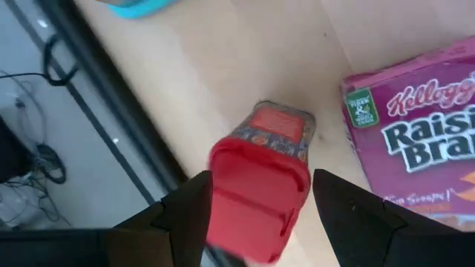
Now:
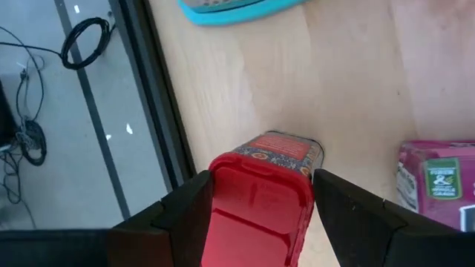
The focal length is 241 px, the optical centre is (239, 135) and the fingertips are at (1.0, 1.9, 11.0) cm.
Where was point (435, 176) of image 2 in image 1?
[355, 108]
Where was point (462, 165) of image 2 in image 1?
[374, 92]
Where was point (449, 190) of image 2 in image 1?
[368, 117]
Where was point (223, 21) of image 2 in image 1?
[147, 10]
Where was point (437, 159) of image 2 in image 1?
[353, 91]
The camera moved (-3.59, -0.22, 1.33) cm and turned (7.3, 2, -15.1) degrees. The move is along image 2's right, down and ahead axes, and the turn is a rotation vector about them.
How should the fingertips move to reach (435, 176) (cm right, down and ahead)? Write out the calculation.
In image 1: (355, 108)
Lens distortion: small
With the camera's turn undone = (355, 108) rotated by (-7.3, -2, 15.1) degrees = (344, 168)
Parallax in x = 344 − 435 = -91 px
Pixels from centre = 344 − 239 = 105 px
Depth = (focal length × move right − pixels from centre × move ahead) / parallax = (241 × (-3.59) − 105 × 1.33) / (-91) = (-865.19 − 139.65) / (-91) = -1004.84 / (-91) = 11.0 cm
Right of the camera ≈ 9.1 cm
Down from the camera ≈ 1.9 cm
From the fingertips = (right, down, depth) − fingertips = (9.1, 1.9, 11.0) − (1.0, 1.9, 11.0) = (8.1, 0.0, 0.0) cm
Between the fingers? no
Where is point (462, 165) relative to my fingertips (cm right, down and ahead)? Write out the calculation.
In image 1: (374, 92)
Lens distortion: small
With the camera's turn undone = (374, 92) rotated by (-7.3, -2, 15.1) degrees = (365, 158)
Parallax in x = 365 − 462 = -97 px
Pixels from centre = 365 − 239 = 126 px
Depth = (focal length × move right − pixels from centre × move ahead) / parallax = (241 × (-3.59) − 126 × 1.33) / (-97) = (-865.19 − 167.58) / (-97) = -1032.77 / (-97) = 10.6 cm
Right of the camera ≈ 10.0 cm
Down from the camera ≈ 1.3 cm
From the fingertips = (right, down, depth) − fingertips = (10.0, 1.3, 10.6) − (1.0, 1.9, 11.0) = (9.0, -0.6, -0.4) cm
Between the fingers? no
